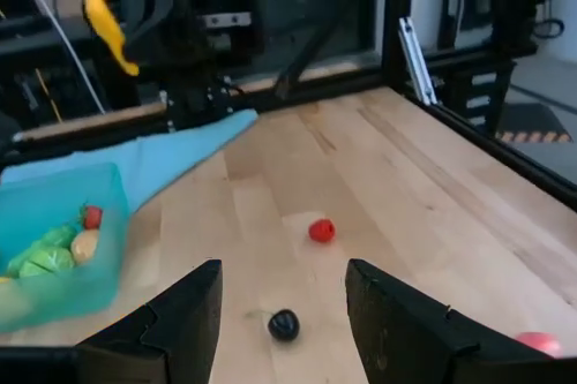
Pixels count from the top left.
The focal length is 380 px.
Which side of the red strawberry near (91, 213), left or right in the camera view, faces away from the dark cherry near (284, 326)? left
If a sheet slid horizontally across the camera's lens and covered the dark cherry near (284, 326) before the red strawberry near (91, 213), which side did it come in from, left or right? right
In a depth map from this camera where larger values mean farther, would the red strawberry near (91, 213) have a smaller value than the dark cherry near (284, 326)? no
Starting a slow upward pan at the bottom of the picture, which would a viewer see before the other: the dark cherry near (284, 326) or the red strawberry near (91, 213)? the dark cherry
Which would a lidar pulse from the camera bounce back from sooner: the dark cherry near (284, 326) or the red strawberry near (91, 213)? the dark cherry
